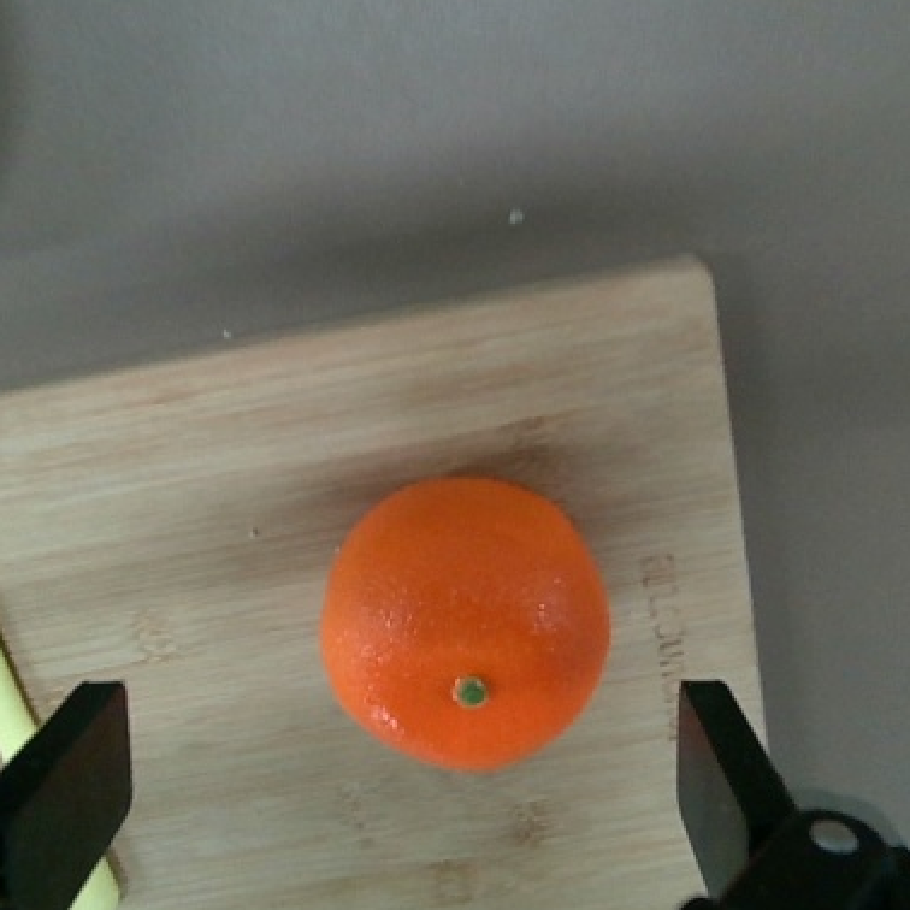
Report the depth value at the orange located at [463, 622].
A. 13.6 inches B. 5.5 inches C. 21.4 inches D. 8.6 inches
D. 8.6 inches
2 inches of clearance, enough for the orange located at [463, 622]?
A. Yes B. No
B. No
